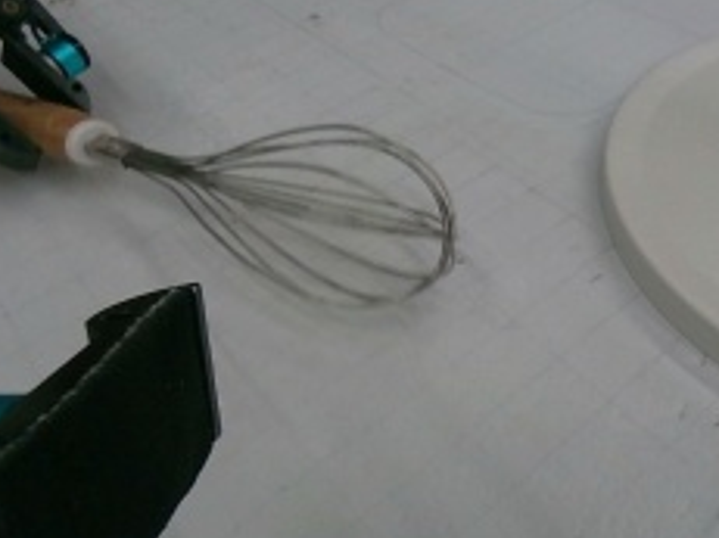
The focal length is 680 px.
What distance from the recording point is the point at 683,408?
0.172 metres

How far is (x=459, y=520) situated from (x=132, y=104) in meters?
0.246

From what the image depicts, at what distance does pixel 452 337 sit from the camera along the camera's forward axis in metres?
0.202

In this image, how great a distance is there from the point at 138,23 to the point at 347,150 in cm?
17.5

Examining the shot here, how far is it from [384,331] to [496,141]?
0.330 feet

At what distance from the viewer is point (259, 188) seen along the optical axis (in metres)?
0.268

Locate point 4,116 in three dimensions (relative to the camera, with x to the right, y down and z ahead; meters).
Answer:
(-0.130, -0.057, 0.274)

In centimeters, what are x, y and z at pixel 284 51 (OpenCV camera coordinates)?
(-3.5, -10.6, 33.9)

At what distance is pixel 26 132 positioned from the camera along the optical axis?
27.3cm

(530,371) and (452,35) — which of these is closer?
(530,371)

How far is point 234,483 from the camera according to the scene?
183mm

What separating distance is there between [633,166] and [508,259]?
5.6 cm

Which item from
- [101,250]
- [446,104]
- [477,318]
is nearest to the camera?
[477,318]

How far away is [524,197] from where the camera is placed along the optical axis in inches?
9.42

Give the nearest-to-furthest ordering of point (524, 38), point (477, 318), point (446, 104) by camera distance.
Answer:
point (477, 318), point (446, 104), point (524, 38)

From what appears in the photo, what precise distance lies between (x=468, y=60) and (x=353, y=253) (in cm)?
12.9

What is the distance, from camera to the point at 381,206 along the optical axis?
249 millimetres

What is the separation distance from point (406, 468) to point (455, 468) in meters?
0.013

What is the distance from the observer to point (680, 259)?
192 mm

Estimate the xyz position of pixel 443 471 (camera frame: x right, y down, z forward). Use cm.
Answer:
(2.2, 5.3, 17.4)

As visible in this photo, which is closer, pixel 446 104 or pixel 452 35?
pixel 446 104

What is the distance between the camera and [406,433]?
18.3 cm

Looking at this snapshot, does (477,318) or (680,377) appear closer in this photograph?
(680,377)
